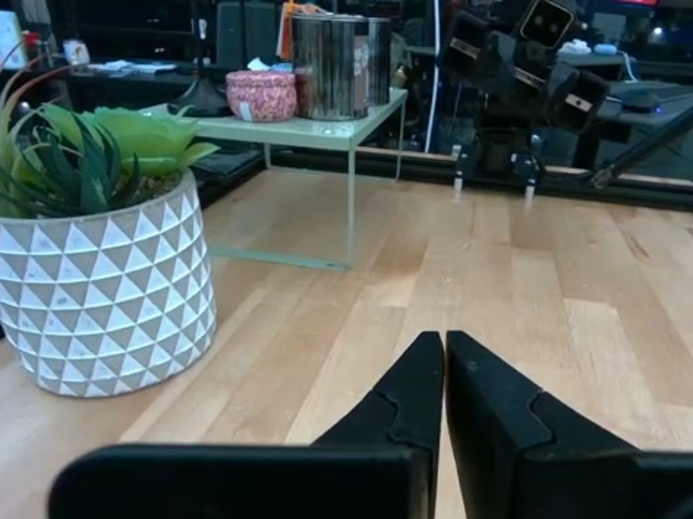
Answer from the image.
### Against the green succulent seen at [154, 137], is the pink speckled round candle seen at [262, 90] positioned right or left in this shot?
right

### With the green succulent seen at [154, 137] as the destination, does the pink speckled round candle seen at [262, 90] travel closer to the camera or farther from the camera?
closer

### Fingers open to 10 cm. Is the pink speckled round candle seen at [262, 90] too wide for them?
Nope

